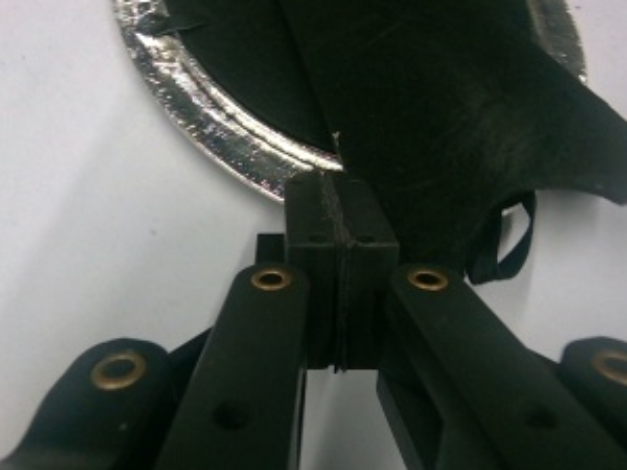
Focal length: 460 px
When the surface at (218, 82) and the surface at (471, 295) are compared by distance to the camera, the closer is the surface at (471, 295).
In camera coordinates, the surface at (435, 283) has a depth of 0.072 m.
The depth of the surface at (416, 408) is 0.067 m.
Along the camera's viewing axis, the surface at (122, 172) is 0.120 m out.
